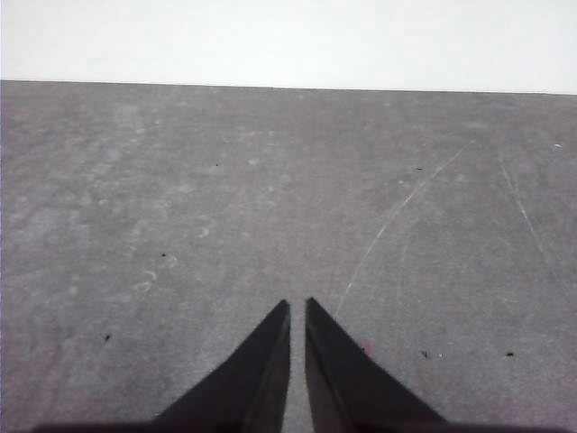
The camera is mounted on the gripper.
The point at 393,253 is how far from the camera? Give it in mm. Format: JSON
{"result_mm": 332}
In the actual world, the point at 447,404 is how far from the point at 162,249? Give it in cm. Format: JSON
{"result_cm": 22.8}
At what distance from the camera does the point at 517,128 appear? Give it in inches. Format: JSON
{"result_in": 22.5}
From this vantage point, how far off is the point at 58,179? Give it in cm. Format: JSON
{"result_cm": 41.0}
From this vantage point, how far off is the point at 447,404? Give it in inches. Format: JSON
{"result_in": 8.8}
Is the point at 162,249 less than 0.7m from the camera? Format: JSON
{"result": true}
